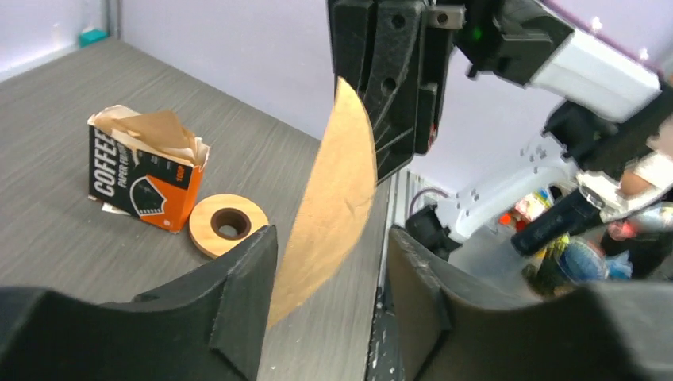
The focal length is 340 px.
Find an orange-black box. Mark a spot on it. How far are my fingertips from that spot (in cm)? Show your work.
Where the fingertips would meet: pixel (330, 233), depth ≈ 14.9 cm
Orange-black box: pixel (148, 155), depth ≈ 42.0 cm
Ahead = object depth − fingertip depth = 42.0 − 14.9 = 27.1 cm
Right of the fingertips ≈ -22.9 cm
Down from the fingertips ≈ -6.4 cm
Straight-line distance = √(ahead² + right² + down²) = √(27.1² + (-22.9)² + (-6.4)²) = 36.1 cm
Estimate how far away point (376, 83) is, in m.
0.194
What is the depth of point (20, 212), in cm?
43.7
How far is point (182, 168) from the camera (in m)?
0.430
